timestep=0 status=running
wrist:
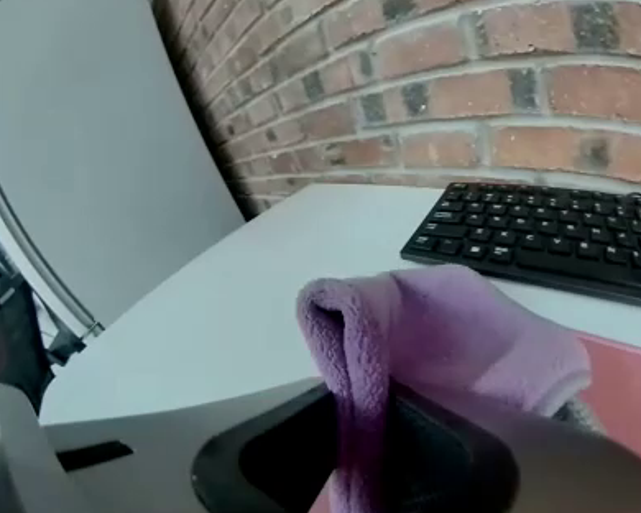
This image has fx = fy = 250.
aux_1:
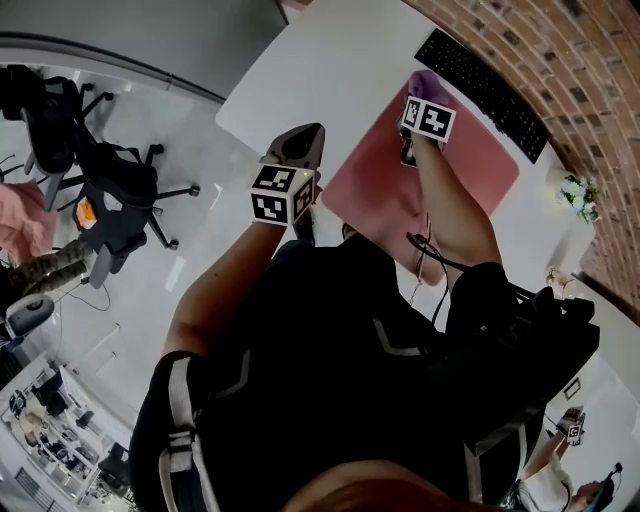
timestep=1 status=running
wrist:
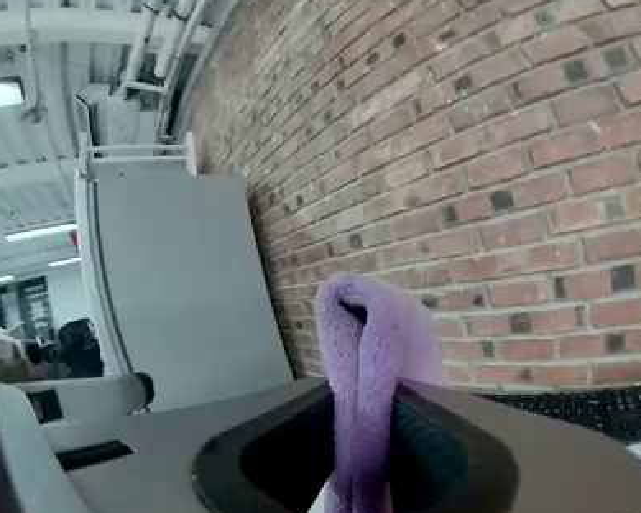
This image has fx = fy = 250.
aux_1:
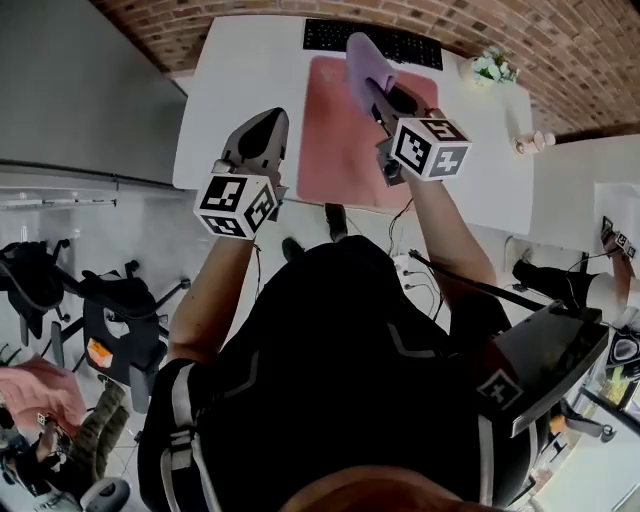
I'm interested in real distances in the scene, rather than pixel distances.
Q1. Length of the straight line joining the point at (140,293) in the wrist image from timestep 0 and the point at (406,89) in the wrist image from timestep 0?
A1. 71.6 centimeters.

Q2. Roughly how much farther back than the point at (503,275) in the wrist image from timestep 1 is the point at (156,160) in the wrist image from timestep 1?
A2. 88.1 centimeters.

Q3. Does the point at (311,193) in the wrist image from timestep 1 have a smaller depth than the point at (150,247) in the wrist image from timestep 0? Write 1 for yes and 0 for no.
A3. 0

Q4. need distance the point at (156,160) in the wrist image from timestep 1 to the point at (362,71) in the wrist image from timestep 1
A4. 126.4 centimeters.

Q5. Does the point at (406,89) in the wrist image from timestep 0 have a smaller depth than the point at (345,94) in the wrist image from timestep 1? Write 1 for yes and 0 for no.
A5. 1

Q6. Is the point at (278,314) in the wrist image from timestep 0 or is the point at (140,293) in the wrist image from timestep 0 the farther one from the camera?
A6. The point at (140,293) in the wrist image from timestep 0.

